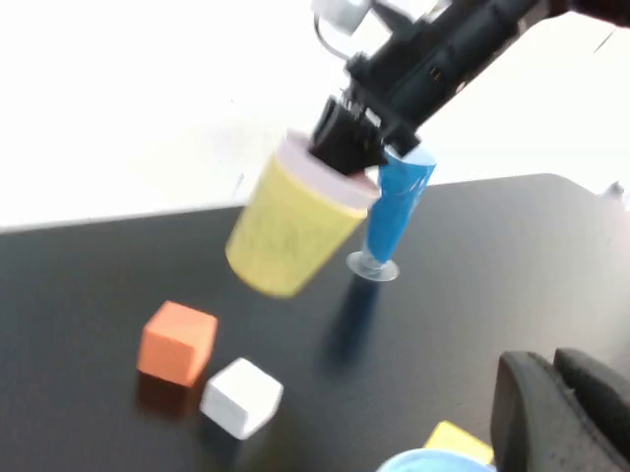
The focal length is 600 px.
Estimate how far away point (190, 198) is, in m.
0.634
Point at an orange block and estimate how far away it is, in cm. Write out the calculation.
Pixel: (178, 334)
Edge pixels: (165, 378), (187, 308)
Apparent size = √((187 − 165)² + (378 − 308)²) = 73 px
True size ≈ 4.9 cm
Distance = focal length × true size ÷ apparent size = 600 × 4.9 ÷ 73 = 40.3 cm
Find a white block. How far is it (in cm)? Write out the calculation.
Pixel: (241, 397)
Edge pixels: (213, 376), (269, 419)
Apparent size = √((269 − 213)² + (419 − 376)²) = 71 px
True size ≈ 4.7 cm
Distance = focal length × true size ÷ apparent size = 600 × 4.7 ÷ 71 = 39.7 cm
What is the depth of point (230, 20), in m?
0.555
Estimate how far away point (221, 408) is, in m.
0.374
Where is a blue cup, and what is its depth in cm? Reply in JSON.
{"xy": [404, 179], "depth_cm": 53.4}
